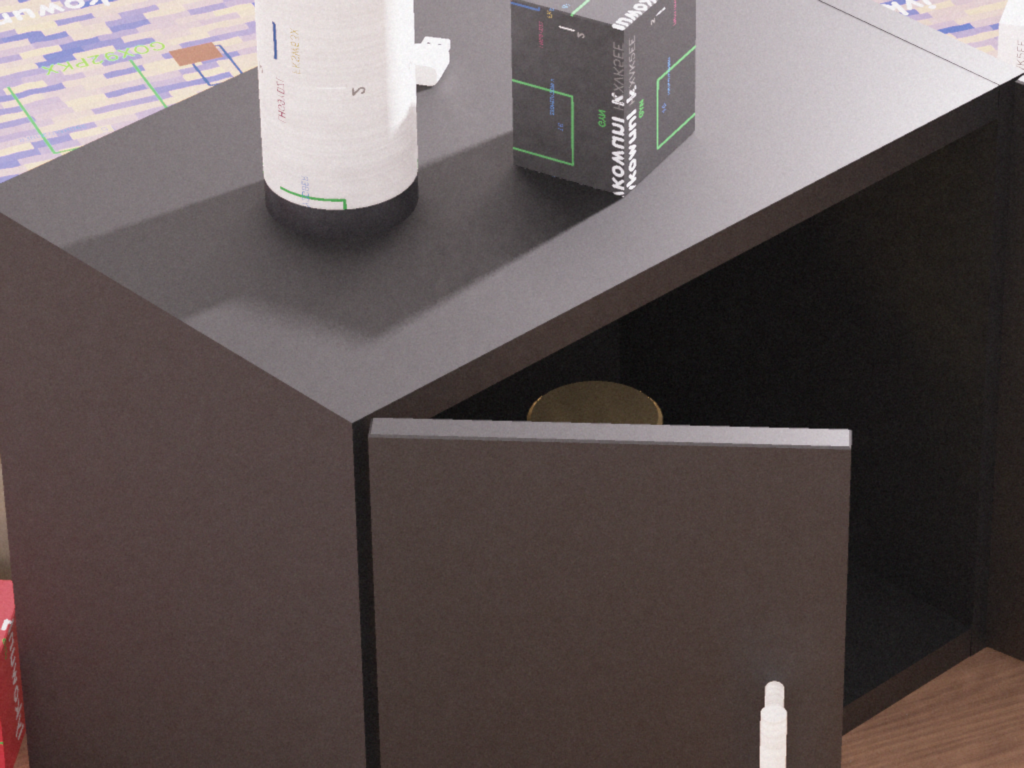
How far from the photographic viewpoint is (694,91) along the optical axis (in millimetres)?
2056

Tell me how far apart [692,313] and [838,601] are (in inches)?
18.20

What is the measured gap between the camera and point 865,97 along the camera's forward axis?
2.09 m

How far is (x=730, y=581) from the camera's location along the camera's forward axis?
6.217ft

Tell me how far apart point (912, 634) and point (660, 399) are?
0.21 metres

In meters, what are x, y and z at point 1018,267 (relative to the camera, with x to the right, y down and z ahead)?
(0.240, -0.055, 2.155)

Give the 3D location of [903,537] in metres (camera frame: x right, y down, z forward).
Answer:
(0.196, 0.077, 2.283)

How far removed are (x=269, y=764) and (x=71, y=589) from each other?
0.14 m

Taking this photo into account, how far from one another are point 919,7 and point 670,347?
7.842ft

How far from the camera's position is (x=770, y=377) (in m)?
2.31

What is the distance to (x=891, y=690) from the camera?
224.3cm

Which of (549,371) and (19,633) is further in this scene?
(549,371)

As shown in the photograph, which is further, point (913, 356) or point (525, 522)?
point (913, 356)

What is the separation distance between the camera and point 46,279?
2.01 m

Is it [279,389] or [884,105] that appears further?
[884,105]

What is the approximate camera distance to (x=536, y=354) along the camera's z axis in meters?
1.94

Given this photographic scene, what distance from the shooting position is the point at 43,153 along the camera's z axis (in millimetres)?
4479
